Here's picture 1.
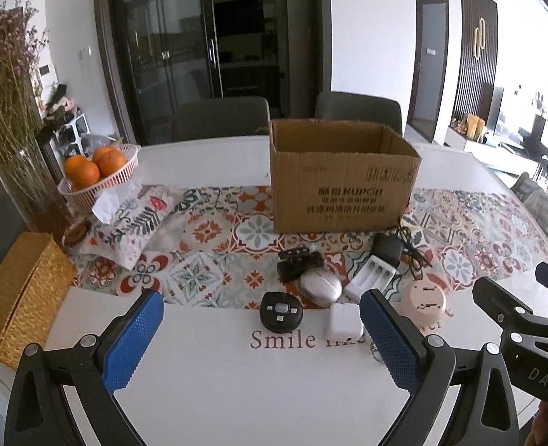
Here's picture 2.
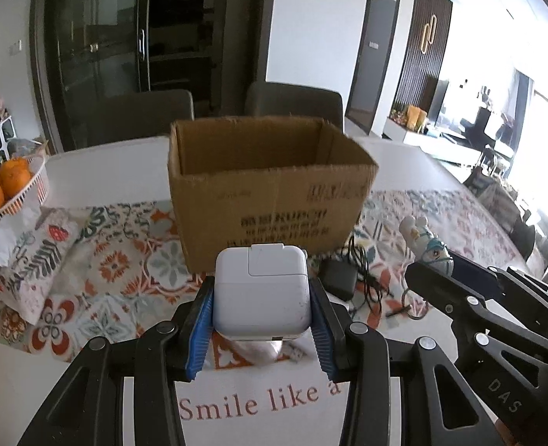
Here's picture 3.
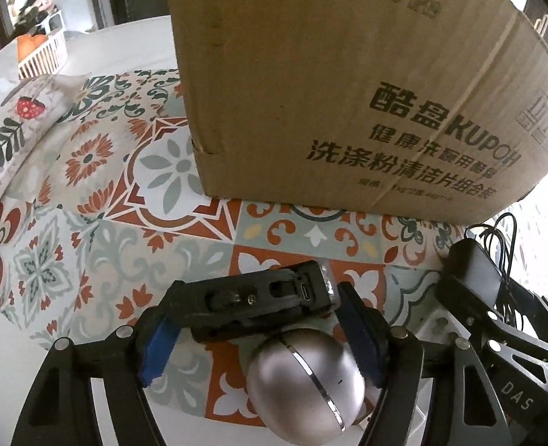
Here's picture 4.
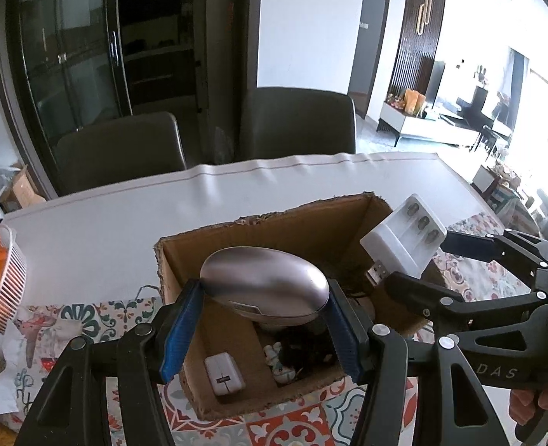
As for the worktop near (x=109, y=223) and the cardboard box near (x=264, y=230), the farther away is the worktop.
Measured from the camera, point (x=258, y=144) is 69 centimeters away.
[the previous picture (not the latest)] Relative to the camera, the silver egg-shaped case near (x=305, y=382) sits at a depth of 8 centimeters.
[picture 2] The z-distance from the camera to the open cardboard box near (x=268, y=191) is 23 centimeters.
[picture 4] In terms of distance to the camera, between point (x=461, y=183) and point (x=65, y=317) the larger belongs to point (x=461, y=183).
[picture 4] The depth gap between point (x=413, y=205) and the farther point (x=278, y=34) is 79 centimeters.
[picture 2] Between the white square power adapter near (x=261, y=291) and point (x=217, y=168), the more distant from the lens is point (x=217, y=168).
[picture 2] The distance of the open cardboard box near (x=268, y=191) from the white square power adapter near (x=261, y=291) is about 14 centimeters.
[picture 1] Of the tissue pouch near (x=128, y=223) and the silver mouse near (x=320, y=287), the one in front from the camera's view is the silver mouse.
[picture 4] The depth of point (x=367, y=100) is 255 centimeters.
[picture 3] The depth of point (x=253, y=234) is 14 centimeters.
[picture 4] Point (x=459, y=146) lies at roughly 256 centimeters from the camera.
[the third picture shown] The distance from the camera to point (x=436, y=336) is 11 centimeters.
